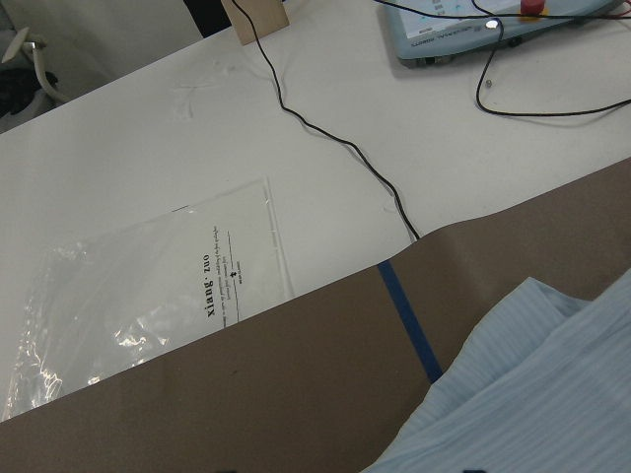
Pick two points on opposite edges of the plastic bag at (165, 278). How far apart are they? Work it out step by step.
True span ≈ 34.1 cm
Edge pixels: (22, 337), (276, 233)
Apparent span = √((276 - 22)² + (337 - 233)²) = 274 px
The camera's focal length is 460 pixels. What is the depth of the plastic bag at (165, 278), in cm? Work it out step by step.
Depth = focal length × true span / apparent span = 460 × 34.1 / 274 = 57.2 cm
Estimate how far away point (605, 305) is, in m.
0.28
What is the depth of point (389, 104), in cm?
61.5
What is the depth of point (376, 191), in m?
0.54
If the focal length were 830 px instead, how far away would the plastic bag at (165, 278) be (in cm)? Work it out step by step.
Depth = focal length × true span / apparent span = 830 × 34.1 / 274 = 103.3 cm
